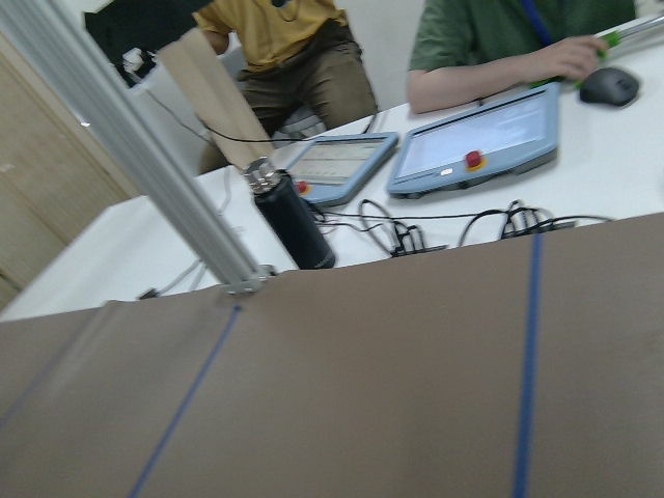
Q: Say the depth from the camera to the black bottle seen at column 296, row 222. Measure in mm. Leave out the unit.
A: 741
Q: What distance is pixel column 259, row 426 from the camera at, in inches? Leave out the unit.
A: 19.0
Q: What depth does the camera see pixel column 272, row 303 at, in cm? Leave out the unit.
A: 62.6
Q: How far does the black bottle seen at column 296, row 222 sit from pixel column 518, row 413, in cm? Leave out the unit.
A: 44.6
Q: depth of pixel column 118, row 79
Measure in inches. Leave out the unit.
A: 20.6
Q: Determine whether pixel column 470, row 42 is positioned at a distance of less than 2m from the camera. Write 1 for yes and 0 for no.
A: 1
